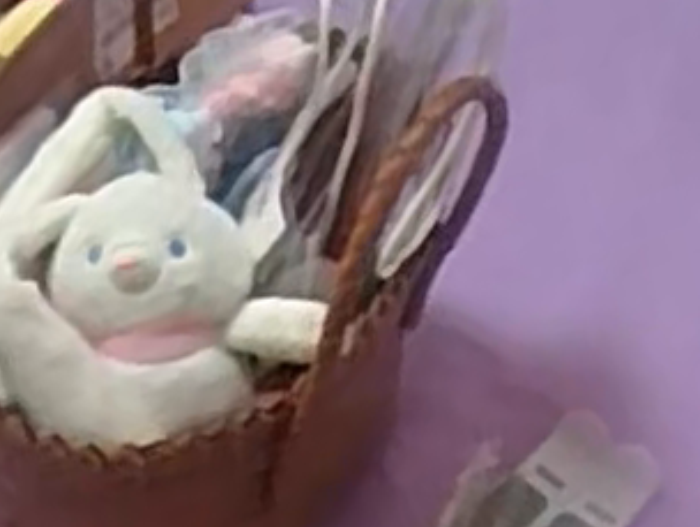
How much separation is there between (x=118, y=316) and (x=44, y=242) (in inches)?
1.64

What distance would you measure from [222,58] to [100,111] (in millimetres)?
73

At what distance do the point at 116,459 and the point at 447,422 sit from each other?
313 millimetres

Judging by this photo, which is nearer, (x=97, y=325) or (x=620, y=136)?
(x=97, y=325)

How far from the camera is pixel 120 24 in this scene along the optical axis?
0.86 m

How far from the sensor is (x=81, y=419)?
62.0 cm

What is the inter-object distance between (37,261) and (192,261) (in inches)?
2.40

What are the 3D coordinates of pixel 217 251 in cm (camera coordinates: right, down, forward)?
(-5.1, -0.4, 63.2)

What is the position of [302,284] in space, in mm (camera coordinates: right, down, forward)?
(-19, 8, 643)

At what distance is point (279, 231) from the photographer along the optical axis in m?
0.65

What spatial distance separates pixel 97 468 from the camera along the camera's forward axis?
608 mm

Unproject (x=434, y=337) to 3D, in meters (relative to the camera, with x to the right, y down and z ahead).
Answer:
(0.045, 0.040, 0.891)

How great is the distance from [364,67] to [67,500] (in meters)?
0.20

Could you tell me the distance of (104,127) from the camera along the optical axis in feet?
2.16

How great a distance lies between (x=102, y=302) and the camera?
620 millimetres

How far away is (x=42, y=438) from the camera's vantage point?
610 mm

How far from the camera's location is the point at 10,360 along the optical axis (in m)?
0.61

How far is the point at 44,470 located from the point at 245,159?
19.0cm

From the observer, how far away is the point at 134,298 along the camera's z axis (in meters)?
0.62
